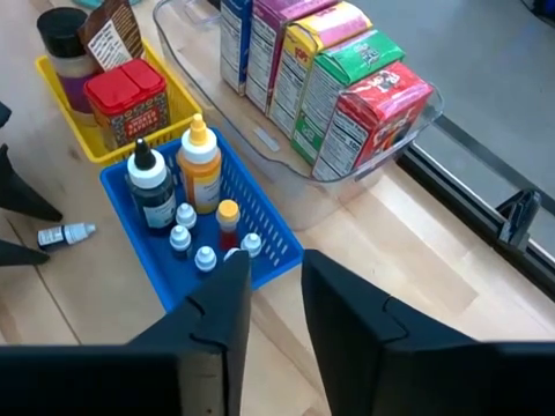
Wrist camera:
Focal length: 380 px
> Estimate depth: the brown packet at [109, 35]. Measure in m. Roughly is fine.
0.34m.
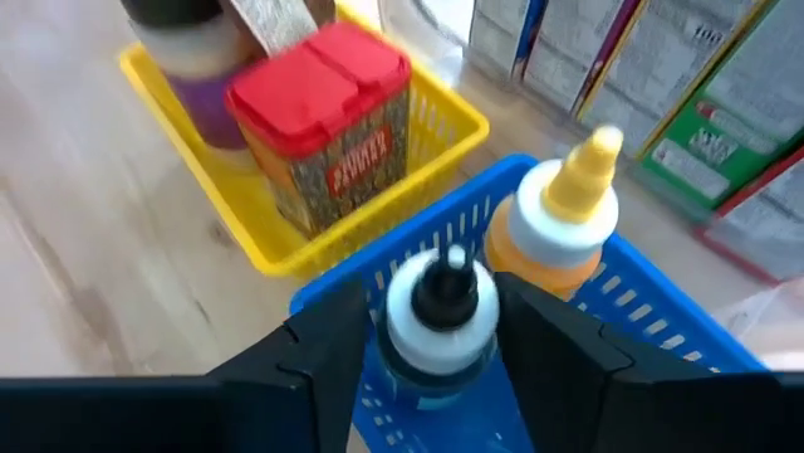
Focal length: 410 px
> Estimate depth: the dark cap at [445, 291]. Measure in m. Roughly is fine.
0.08m.
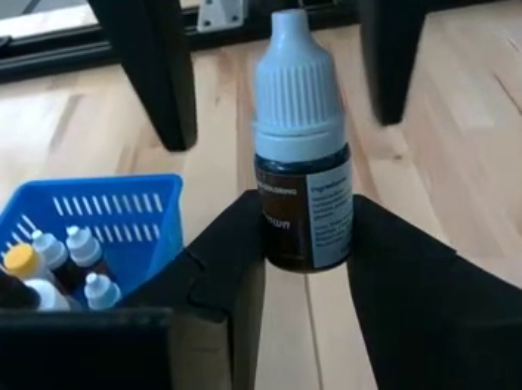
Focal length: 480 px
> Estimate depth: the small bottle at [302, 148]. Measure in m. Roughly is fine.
0.08m.
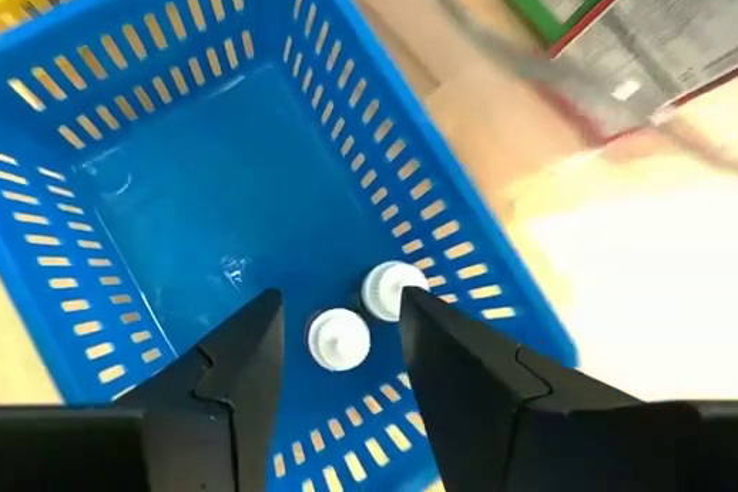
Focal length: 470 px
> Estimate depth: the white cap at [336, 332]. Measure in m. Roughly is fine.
0.13m.
